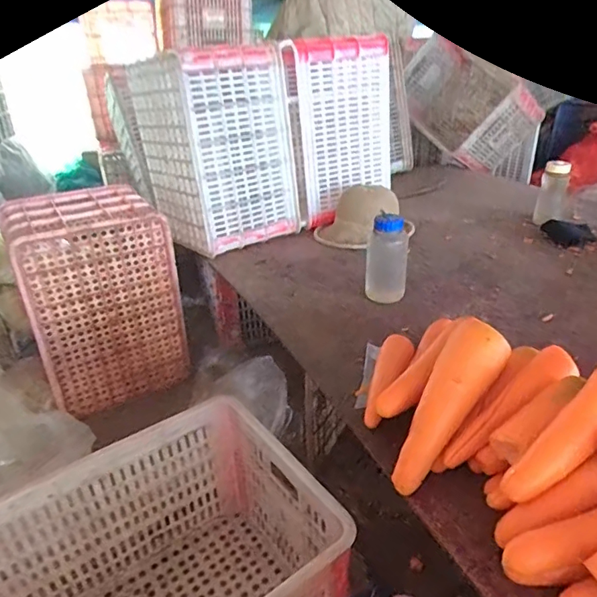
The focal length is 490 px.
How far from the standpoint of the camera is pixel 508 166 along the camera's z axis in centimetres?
216.4

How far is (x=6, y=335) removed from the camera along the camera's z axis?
1481mm

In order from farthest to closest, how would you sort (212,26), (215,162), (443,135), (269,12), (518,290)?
(269,12) → (443,135) → (212,26) → (215,162) → (518,290)

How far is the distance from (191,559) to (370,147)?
109.7cm

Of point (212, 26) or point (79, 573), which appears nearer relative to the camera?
point (79, 573)

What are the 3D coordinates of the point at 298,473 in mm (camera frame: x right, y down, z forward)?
(0, 256, 717)

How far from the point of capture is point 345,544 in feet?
1.988

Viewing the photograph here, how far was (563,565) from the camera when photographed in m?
0.458

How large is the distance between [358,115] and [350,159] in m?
0.116

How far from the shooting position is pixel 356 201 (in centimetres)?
130.5

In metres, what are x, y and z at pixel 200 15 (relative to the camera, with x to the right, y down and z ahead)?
(-0.358, -1.033, 1.792)

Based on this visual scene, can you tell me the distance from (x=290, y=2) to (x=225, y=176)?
1.526 m

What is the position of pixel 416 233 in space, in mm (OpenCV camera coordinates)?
(315, -174, 1308)

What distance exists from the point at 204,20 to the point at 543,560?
1.923 meters

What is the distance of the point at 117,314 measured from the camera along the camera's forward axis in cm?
116.4

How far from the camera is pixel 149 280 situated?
1172mm

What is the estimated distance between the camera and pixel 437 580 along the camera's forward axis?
0.837 metres

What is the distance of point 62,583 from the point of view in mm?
792

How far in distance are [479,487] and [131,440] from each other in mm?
520

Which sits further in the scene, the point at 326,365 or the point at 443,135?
the point at 443,135

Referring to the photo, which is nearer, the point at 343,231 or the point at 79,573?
the point at 79,573

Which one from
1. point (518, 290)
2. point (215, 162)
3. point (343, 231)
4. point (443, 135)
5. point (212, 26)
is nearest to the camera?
point (518, 290)

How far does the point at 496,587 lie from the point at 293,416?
2.258 feet
